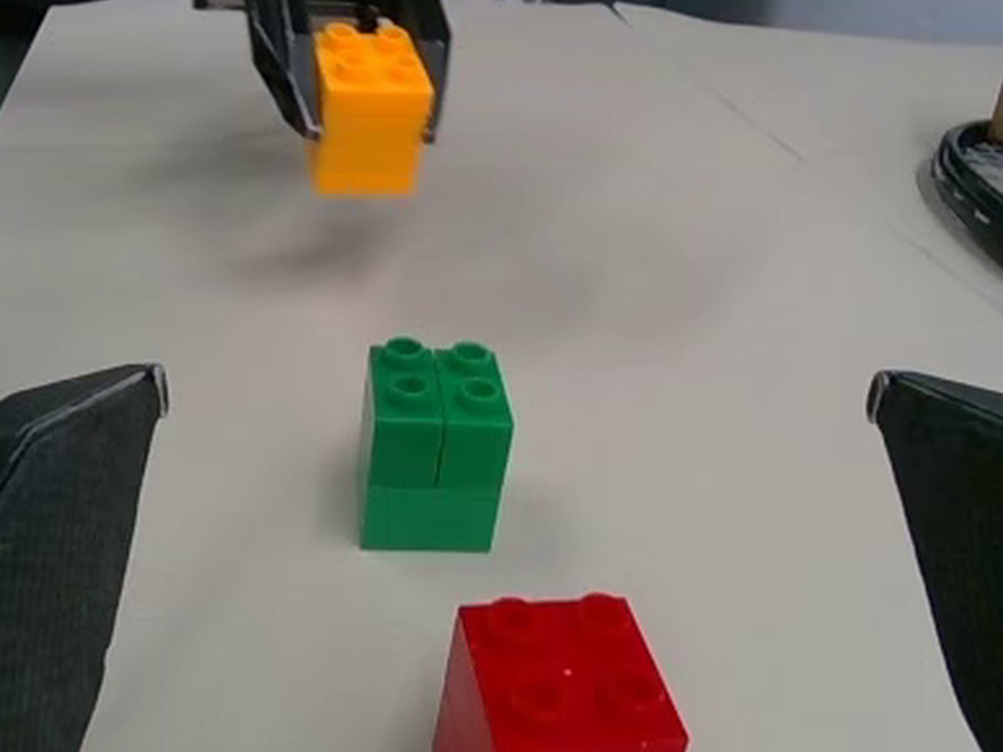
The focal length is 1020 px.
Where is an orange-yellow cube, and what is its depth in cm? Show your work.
Pixel: (376, 81)
Endpoints: (368, 193), (376, 33)
Span in pixels = √((376 − 368)² + (193 − 33)²) = 160 px
Real span ≈ 5.0 cm
Distance from the camera = focal length × real span / span in pixels = 1020 × 5.0 / 160 = 31.9 cm
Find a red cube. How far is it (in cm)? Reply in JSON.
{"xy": [559, 727], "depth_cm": 15.1}
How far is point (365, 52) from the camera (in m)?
0.31
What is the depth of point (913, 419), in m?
0.09
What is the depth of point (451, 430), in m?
0.22
